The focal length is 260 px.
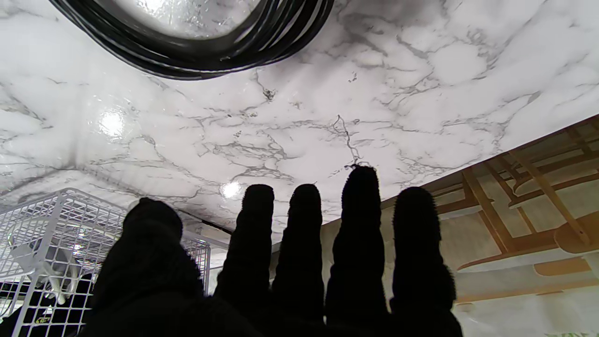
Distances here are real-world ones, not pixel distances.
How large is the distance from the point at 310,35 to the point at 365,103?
8.8 cm

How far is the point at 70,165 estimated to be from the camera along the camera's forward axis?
253 millimetres

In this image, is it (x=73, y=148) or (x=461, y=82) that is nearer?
(x=461, y=82)

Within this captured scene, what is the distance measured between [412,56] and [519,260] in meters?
0.462

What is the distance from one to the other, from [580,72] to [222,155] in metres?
0.320

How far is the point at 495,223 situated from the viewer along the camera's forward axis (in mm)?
490

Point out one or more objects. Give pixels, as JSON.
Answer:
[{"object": "coiled black cable", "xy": [196, 51]}]

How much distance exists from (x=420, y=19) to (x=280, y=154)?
0.538 ft

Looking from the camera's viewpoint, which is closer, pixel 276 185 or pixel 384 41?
pixel 384 41

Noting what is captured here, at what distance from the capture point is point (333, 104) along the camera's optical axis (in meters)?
0.213

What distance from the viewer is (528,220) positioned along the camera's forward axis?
455mm

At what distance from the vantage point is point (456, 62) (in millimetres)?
186

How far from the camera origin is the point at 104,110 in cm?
19.5

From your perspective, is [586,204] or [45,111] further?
[586,204]

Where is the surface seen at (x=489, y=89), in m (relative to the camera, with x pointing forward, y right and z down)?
(0.214, 0.165, -0.075)

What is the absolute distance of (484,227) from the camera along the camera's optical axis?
0.502 meters

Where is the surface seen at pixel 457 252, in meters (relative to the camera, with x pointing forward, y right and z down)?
(0.514, 0.331, 0.147)

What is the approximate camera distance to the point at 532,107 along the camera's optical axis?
23.9 centimetres
